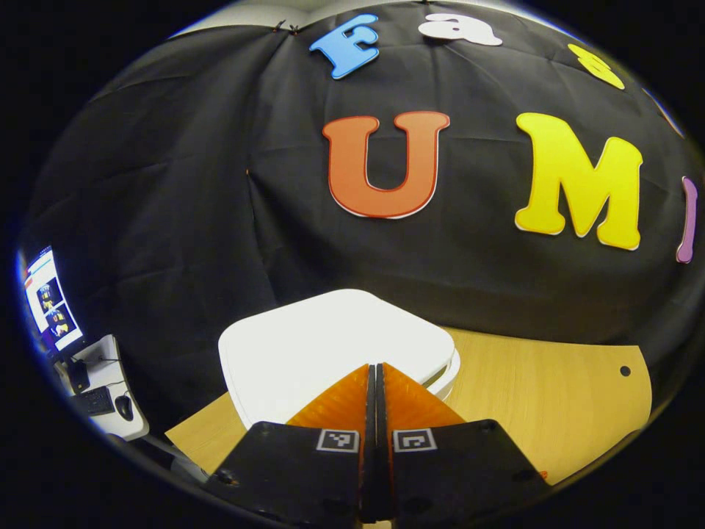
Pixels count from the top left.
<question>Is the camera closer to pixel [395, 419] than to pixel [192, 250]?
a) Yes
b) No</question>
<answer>a</answer>
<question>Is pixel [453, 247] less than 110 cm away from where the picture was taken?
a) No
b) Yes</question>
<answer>b</answer>
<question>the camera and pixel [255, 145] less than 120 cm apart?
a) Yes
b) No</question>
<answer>a</answer>
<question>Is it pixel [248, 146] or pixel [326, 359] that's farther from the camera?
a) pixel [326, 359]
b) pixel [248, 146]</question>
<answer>b</answer>
